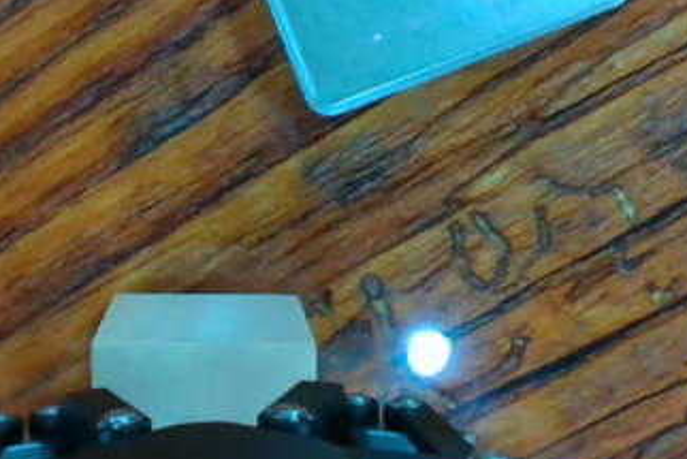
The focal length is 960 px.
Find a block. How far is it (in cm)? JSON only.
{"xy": [199, 355], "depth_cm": 23.1}
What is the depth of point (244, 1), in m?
0.312
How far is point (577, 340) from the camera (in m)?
0.321
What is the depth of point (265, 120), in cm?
31.6
